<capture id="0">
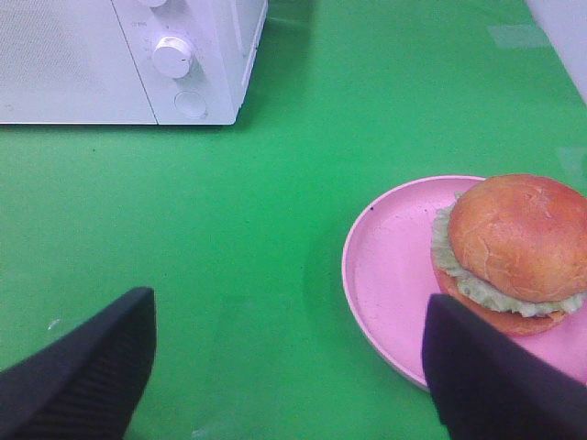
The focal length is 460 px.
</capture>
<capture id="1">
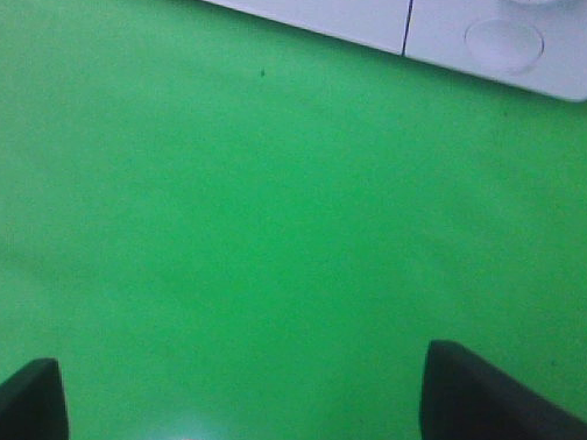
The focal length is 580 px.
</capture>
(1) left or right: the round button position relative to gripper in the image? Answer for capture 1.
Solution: right
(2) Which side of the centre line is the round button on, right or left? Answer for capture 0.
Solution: left
